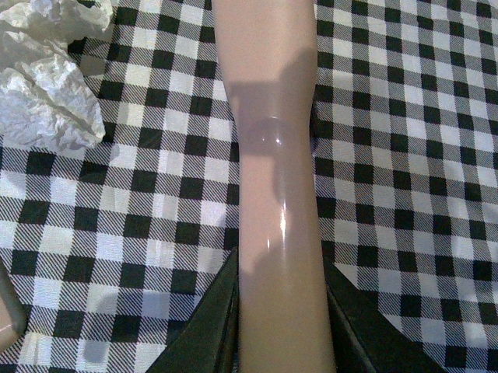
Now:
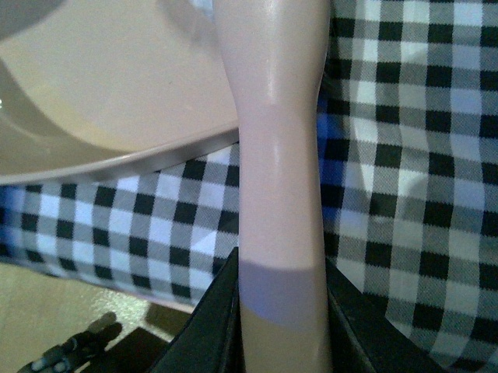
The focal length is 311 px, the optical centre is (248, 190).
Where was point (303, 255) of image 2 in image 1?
moved
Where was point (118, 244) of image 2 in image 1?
out of view
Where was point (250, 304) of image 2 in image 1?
moved
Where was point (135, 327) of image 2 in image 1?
out of view
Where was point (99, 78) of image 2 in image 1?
out of view
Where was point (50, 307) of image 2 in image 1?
out of view
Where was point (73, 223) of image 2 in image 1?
out of view
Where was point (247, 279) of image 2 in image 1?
moved
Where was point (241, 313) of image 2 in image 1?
on the gripper
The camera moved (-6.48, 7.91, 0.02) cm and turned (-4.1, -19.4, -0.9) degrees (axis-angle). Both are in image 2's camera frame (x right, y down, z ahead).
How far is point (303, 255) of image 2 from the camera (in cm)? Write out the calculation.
Match in image 1: it moved, so can't triangulate
Depth by eye: about 7.9 cm
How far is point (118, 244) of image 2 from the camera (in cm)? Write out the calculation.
Match in image 1: out of view, so can't triangulate
Depth by eye: about 14.6 cm
